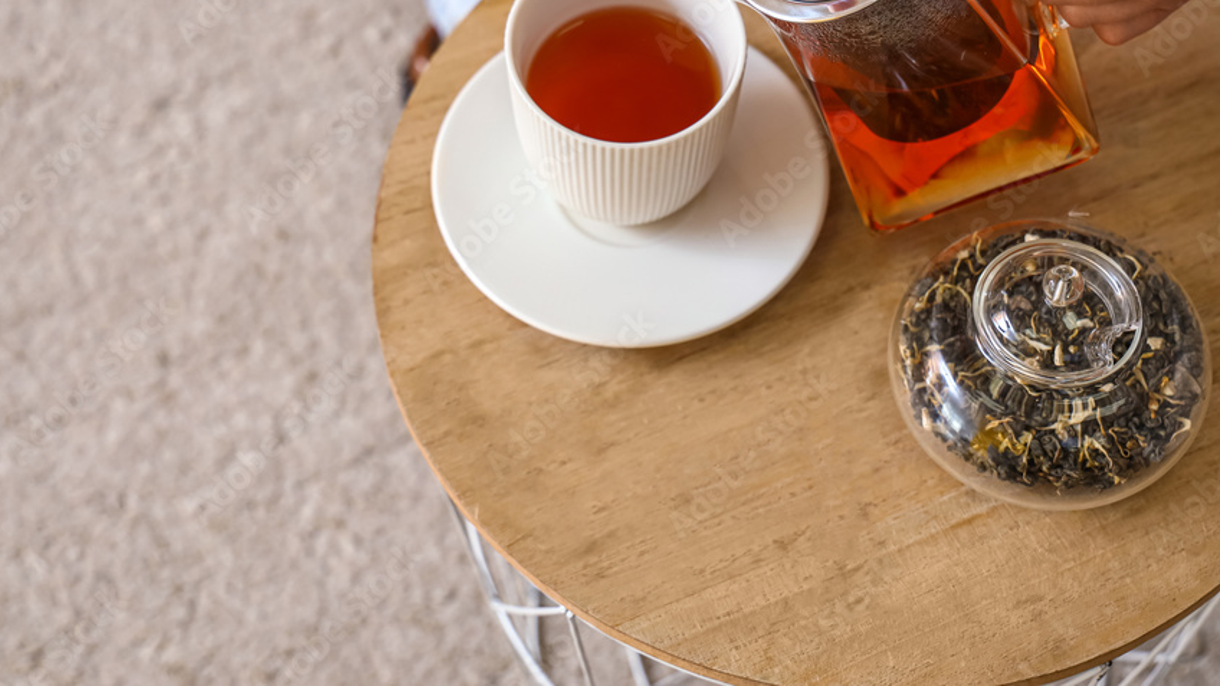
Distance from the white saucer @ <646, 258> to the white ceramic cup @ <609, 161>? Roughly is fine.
0.06 m
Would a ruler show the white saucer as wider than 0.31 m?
No
